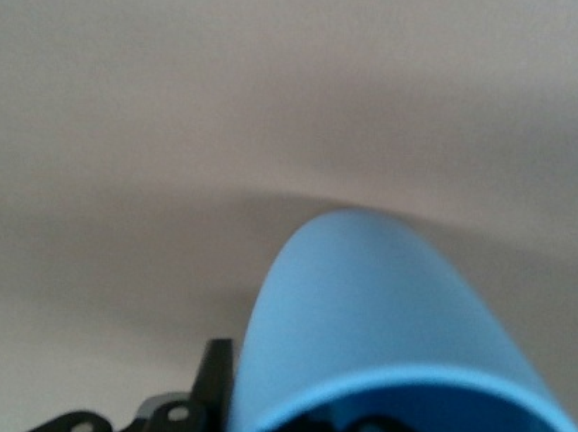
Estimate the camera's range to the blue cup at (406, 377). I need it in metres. 0.104m.
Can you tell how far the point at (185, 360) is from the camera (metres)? 0.236m.
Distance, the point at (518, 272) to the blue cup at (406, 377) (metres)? 0.125m.
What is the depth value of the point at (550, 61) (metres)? 0.178m.
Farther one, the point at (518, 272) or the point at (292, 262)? The point at (518, 272).
